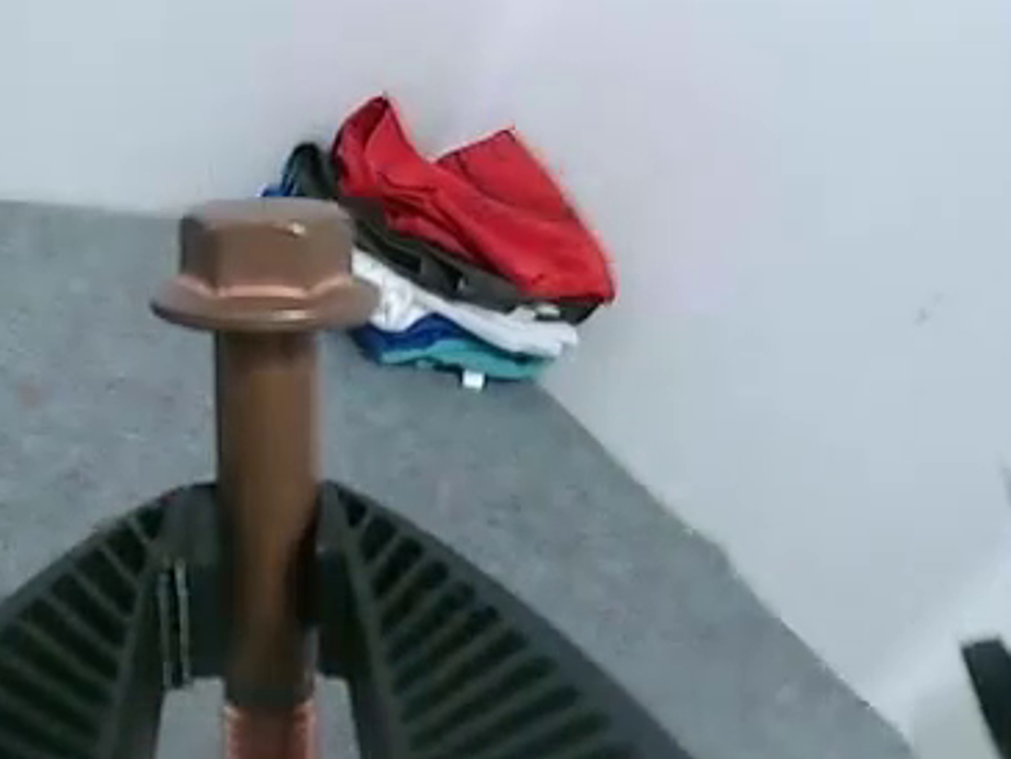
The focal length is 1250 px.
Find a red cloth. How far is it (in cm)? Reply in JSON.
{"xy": [483, 203], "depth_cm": 78.5}
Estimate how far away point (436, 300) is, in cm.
70.8
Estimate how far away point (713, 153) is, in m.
0.744
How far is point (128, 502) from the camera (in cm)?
49.0
